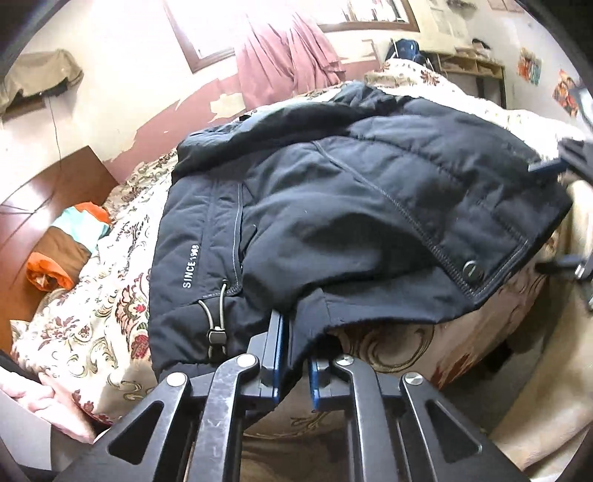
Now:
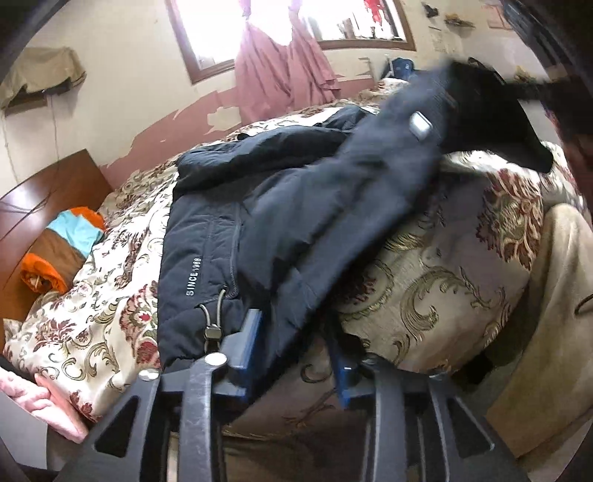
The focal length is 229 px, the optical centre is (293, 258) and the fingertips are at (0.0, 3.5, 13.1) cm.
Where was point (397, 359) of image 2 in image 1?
[417, 353]
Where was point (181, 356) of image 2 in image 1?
[182, 360]
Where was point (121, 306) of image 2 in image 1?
[117, 297]
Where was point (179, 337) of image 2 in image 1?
[176, 337]
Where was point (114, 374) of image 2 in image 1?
[113, 370]
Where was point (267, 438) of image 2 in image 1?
[275, 439]
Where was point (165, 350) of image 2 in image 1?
[161, 351]
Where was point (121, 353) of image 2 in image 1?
[118, 348]
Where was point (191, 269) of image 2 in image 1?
[189, 258]
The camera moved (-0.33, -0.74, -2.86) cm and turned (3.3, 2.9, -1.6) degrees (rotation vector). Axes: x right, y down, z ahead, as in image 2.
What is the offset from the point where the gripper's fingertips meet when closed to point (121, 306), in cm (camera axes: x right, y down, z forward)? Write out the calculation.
Same point in image 1: (117, 297)
Lens distortion: large, but it mostly cancels out here
With the camera's turn undone = (117, 297) rotated by (-3.3, -2.9, 1.6) degrees = (94, 307)
Shift in x = 94 − 121 = -27 px
Pixels from centre = 94 − 293 = -199 px
Depth = (focal length × move right − pixels from centre × move ahead) ÷ shift = (229 × (-0.33) − (-199) × (-2.86)) ÷ (-27) = (-75.57 − 569.14) ÷ (-27) = -644.71 ÷ (-27) = 23.9 cm
Right of the camera ≈ -23.1 cm
Down from the camera ≈ 6.4 cm
Offset = (right, down, depth) − fingertips = (-23.1, 6.4, 23.9) − (0.0, 3.5, 13.1) = (-23.1, 2.9, 10.8) cm
Between the fingers? no
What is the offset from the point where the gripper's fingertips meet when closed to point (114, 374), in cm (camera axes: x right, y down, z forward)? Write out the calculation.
Same point in image 1: (113, 370)
Lens distortion: too large to triangulate
Estimated depth ≈ 19.3 cm
Right of the camera ≈ -22.3 cm
Down from the camera ≈ 14.5 cm
Offset = (right, down, depth) − fingertips = (-22.3, 14.5, 19.3) − (0.0, 3.5, 13.1) = (-22.3, 11.0, 6.2) cm
Between the fingers? no
